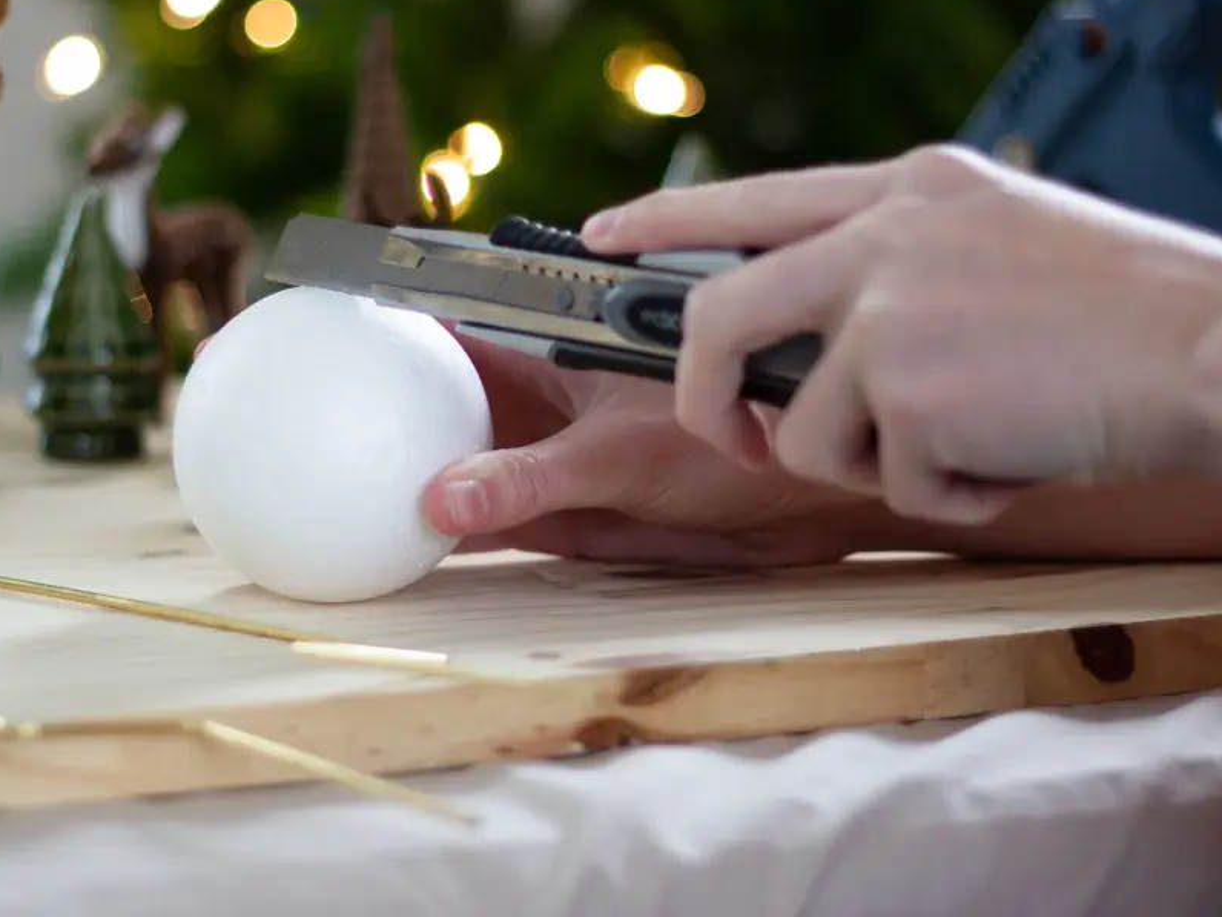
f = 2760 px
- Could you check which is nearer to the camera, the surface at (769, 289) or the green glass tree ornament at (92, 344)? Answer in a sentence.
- The surface at (769, 289) is the nearer one.
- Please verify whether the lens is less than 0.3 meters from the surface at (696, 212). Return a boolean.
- false
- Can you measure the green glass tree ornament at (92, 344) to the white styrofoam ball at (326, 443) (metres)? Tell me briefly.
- Just about 0.267 meters.
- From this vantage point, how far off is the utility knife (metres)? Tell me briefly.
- Maybe 0.633 meters.
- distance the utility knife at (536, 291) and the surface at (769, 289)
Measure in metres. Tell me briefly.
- Close to 0.057 meters.
